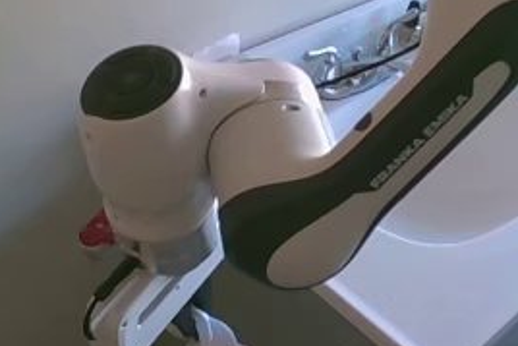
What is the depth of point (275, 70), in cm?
56.6
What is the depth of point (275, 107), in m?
0.541
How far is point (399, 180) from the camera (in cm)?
49.5
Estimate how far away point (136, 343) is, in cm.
63.8
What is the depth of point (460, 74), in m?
0.455
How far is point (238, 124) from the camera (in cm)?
53.8
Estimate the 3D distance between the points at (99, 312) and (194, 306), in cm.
13.9
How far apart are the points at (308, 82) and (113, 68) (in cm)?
14.4
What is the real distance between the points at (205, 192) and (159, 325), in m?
0.149
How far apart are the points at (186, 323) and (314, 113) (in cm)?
28.0
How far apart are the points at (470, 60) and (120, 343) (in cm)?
36.0
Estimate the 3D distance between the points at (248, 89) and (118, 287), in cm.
19.2
